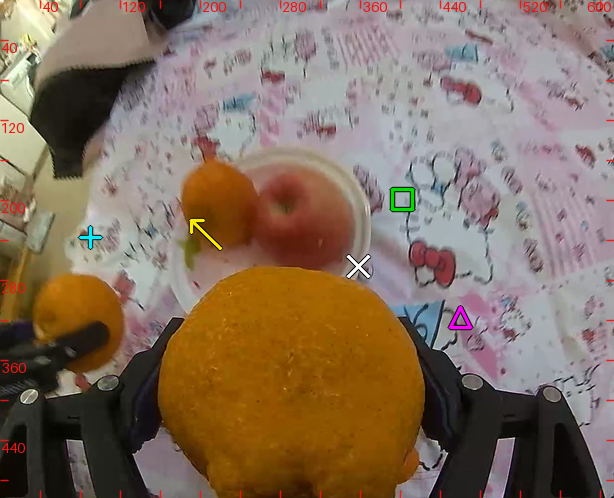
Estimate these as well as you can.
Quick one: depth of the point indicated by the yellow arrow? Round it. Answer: about 26 centimetres
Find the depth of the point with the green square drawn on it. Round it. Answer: about 27 centimetres
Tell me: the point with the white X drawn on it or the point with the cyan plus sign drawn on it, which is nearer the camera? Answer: the point with the white X drawn on it
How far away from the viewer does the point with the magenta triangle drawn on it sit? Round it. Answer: about 22 centimetres
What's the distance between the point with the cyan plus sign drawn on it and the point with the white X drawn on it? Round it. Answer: about 37 centimetres
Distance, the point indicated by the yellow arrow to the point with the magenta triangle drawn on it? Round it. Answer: about 24 centimetres
